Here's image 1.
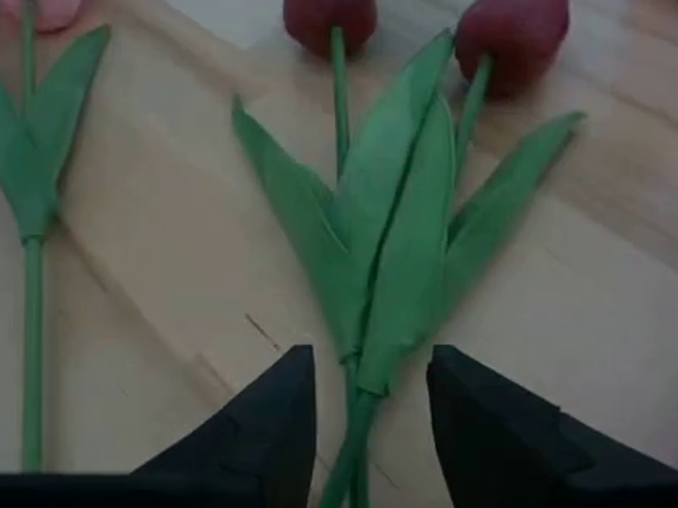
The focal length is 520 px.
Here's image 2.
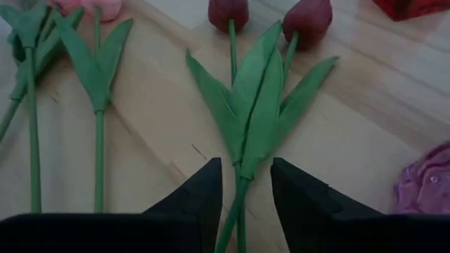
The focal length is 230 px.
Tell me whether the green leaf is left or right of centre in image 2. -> right
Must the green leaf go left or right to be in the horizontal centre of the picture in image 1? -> left
